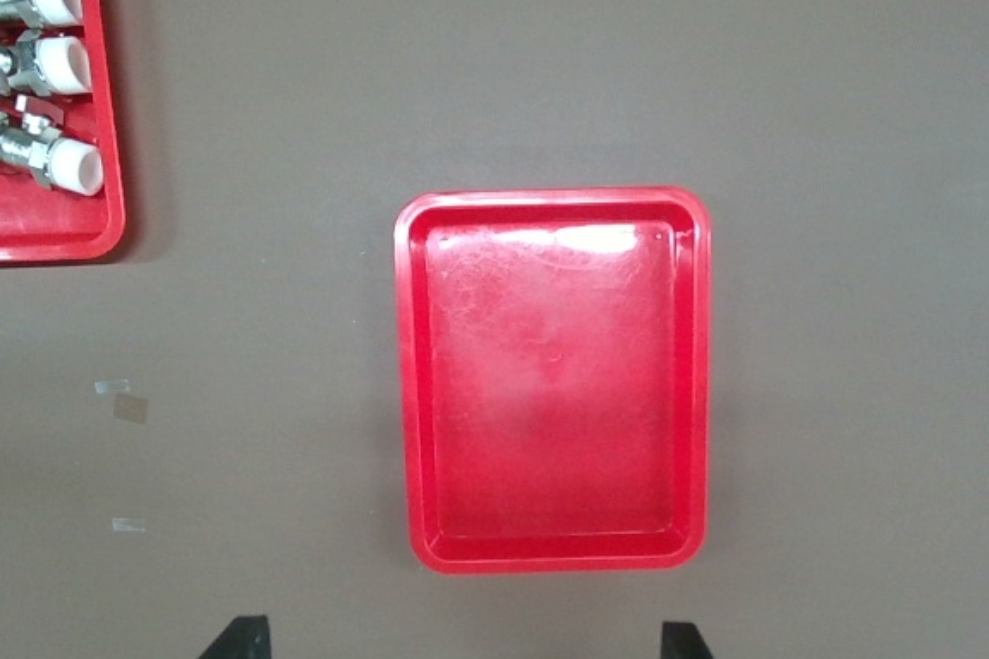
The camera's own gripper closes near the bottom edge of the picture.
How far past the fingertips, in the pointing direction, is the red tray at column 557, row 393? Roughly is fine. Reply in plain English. The axial distance from the jaws to the red tray is 441 millimetres.
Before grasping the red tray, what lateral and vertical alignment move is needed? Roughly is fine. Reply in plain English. For a straight-on approach to the red tray, shift the end effector 52 millimetres right and 9 millimetres up.
